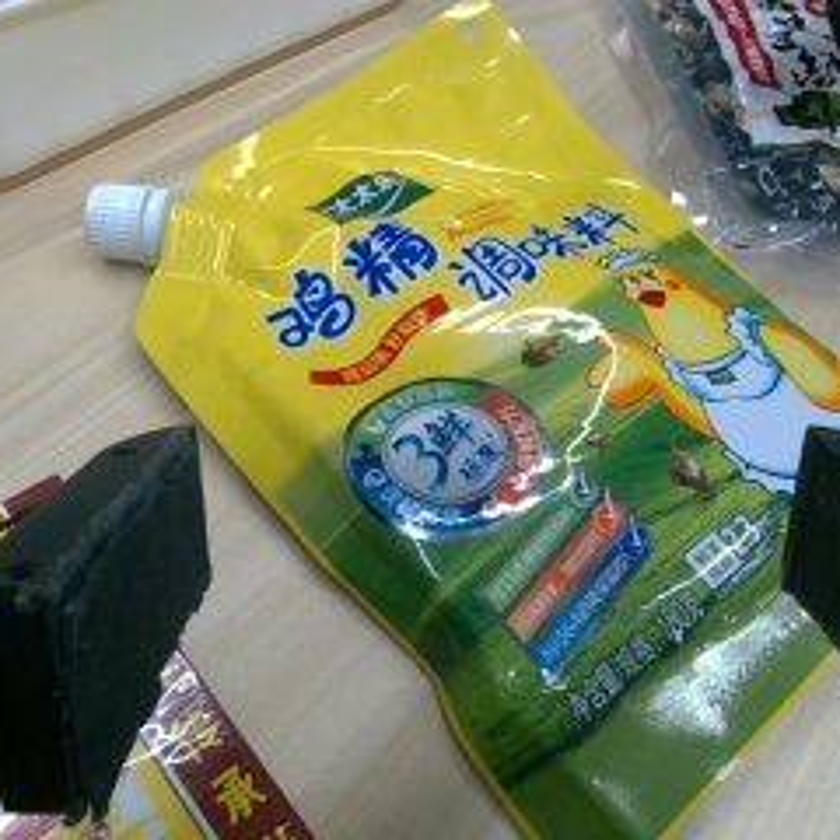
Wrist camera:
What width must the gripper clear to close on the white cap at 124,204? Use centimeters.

About 2.1 centimeters

